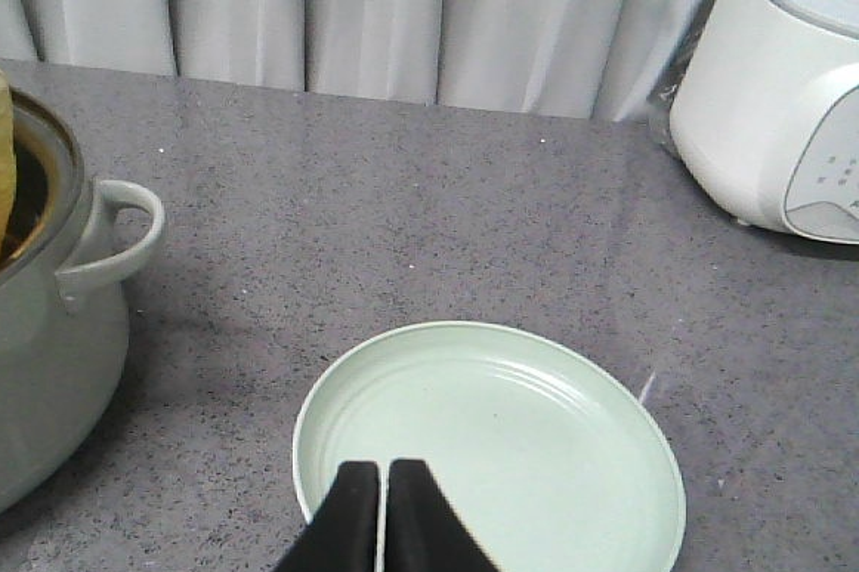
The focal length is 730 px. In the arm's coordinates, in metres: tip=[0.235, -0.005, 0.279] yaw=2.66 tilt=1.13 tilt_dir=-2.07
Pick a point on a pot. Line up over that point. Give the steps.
Pot: at (19, 361)
Going straight down, the gripper lands: below the picture
Error right in the picture ≈ -0.140 m
Error up in the picture ≈ 0.137 m
Picture right, in the arm's axes = (cos(yaw), sin(yaw)) = (cos(2.66), sin(2.66)) = (-0.886, 0.463)
Picture up, in the arm's axes = (-sin(yaw), cos(yaw)) = (-0.463, -0.886)
Move = error right × picture right + error up × picture up = -0.140 × (-0.886, 0.463) + 0.137 × (-0.463, -0.886) = (0.061, -0.186) m
Goal = tip + move = (0.235, -0.005) + (0.061, -0.186) = (0.296, -0.191) m
Length of the move = √(0.061² + (-0.186)²) = 0.196 m
Lined up already (within 0.02 m)? 0.196 ≥ 0.02, so no
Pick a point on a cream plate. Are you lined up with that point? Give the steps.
Cream plate: at (549, 458)
Going straight down, the gripper lands: below the picture
Error right in the picture ≈ 0.106 m
Error up in the picture ≈ 0.165 m
Picture right, in the arm's axes = (cos(yaw), sin(yaw)) = (cos(2.66), sin(2.66)) = (-0.886, 0.463)
Picture up, in the arm's axes = (-sin(yaw), cos(yaw)) = (-0.463, -0.886)
Move = error right × picture right + error up × picture up = 0.106 × (-0.886, 0.463) + 0.165 × (-0.463, -0.886) = (-0.170, -0.097) m
Goal = tip + move = (0.235, -0.005) + (-0.170, -0.097) = (0.065, -0.102) m
Length of the move = √((-0.170)² + (-0.097)²) = 0.196 m
Lined up (within 0.02 m)? 0.196 ≥ 0.02, so no
